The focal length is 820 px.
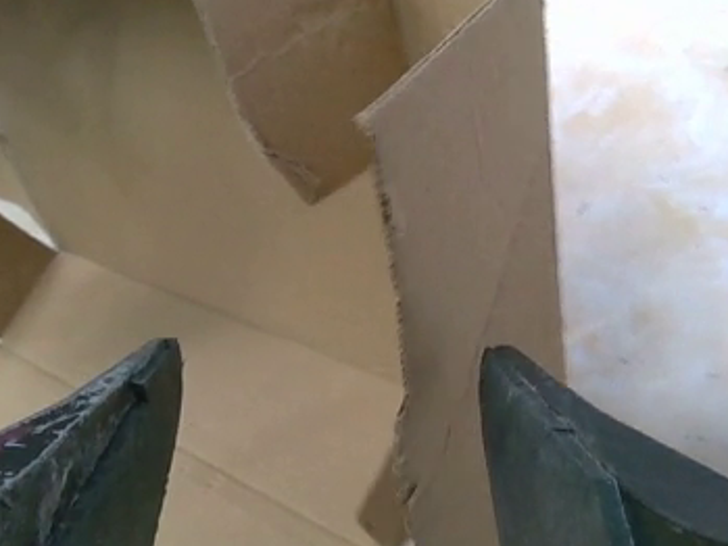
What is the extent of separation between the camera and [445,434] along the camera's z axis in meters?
0.17

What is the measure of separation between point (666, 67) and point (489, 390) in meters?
0.25

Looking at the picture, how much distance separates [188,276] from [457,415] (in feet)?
0.74

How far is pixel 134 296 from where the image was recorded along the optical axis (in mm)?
401

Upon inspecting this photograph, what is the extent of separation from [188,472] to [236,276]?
0.270 ft

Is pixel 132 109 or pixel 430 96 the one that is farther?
pixel 132 109

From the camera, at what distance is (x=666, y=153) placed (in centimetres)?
31.9

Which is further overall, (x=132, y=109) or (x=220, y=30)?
(x=132, y=109)

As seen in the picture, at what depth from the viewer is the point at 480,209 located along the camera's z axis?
158 mm

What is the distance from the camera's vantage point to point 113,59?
0.960 feet

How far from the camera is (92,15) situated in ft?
0.92

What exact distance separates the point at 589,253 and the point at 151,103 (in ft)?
0.57

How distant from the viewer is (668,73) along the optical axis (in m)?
0.34

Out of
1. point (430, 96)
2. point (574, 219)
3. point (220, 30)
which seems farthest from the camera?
point (574, 219)

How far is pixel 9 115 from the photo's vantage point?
0.36 m

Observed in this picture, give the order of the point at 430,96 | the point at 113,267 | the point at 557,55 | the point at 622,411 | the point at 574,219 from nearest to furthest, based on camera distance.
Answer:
1. the point at 430,96
2. the point at 622,411
3. the point at 574,219
4. the point at 557,55
5. the point at 113,267

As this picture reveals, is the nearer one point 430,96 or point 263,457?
point 430,96

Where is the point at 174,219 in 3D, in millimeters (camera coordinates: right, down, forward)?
(-81, -23, 345)

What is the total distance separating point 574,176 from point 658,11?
92 mm

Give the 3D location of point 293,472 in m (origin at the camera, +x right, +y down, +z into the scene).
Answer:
(-0.027, 0.076, 0.314)

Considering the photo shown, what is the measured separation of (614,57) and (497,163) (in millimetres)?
224

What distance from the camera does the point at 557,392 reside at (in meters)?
0.12

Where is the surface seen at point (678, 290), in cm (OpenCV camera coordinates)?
(11.0, 0.6, 28.9)
